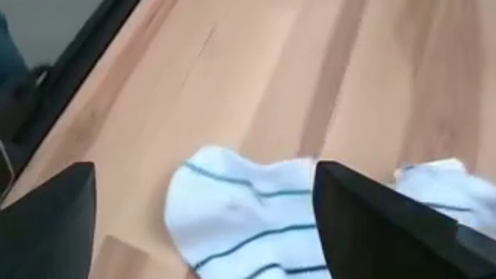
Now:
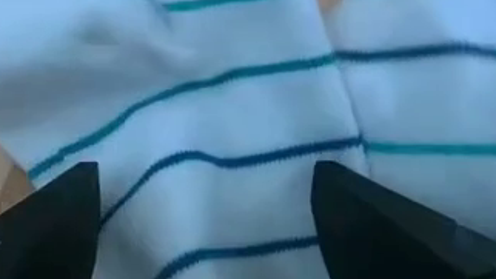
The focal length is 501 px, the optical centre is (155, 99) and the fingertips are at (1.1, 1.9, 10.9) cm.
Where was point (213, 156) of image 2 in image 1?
[283, 267]
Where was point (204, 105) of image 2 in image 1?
[278, 241]
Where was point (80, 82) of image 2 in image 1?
[220, 225]
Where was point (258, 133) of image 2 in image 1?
[304, 257]
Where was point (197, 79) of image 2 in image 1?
[275, 229]
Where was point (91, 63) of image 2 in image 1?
[225, 217]
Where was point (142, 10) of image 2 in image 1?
[248, 194]
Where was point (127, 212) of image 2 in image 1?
out of view
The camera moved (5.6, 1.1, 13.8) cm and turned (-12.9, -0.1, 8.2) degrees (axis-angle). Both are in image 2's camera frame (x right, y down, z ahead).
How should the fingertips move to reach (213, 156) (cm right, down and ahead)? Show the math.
Same point in image 1: (283, 267)
Lens distortion: small
Corrected for the turn = (283, 267) rotated by (12.9, 0.1, -8.2) degrees = (292, 130)
Disparity in x = 292 - 213 = 79 px
Pixels from centre = 292 - 155 = 137 px
Depth = (focal length × move right - pixels from centre × move ahead) / disparity = (501 × 5.6 - 137 × 13.8) / 79 = (2805.6 - 1890.6) / 79 = 915 / 79 = 11.6 cm
Right of the camera = (x - centre x) × depth / focal length = (213 - 155) × 11.6 / 501 = 1.3 cm
Down from the camera = (y - centre y) × depth / focal length = (156 - 99) × 11.6 / 501 = 1.3 cm
Offset = (right, down, depth) - fingertips = (1.3, 1.3, 11.6) - (1.1, 1.9, 10.9) = (0.2, -0.6, 0.7) cm
Is that point where the fingertips would close? maybe
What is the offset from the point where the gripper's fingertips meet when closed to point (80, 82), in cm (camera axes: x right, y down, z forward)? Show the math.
Same point in image 1: (220, 225)
Lens distortion: small
Corrected for the turn = (220, 225) rotated by (12.9, 0.1, -8.2) degrees = (228, 100)
Disparity in x = 228 - 80 = 148 px
Pixels from centre = 228 - 155 = 73 px
Depth = (focal length × move right - pixels from centre × move ahead) / disparity = (501 × 5.6 - 73 × 13.8) / 148 = (2805.6 - 1007.4) / 148 = 1798.2 / 148 = 12.2 cm
Right of the camera = (x - centre x) × depth / focal length = (80 - 155) × 12.2 / 501 = -1.8 cm
Down from the camera = (y - centre y) × depth / focal length = (82 - 99) × 12.2 / 501 = -0.4 cm
Offset = (right, down, depth) - fingertips = (-1.8, -0.4, 12.2) - (1.1, 1.9, 10.9) = (-2.9, -2.3, 1.3) cm
Is that point where the fingertips would close? no
